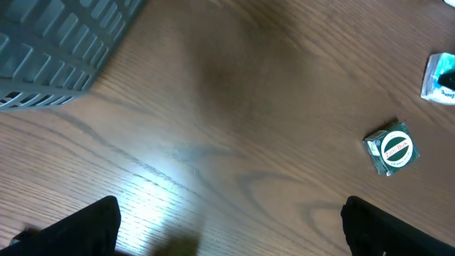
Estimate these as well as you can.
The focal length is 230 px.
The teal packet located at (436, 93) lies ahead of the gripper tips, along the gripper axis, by two hundred eighty-two millimetres.
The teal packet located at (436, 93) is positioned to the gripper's right.
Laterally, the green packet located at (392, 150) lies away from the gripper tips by two hundred fifty-two millimetres right.
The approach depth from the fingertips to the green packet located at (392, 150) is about two hundred thirty-one millimetres.
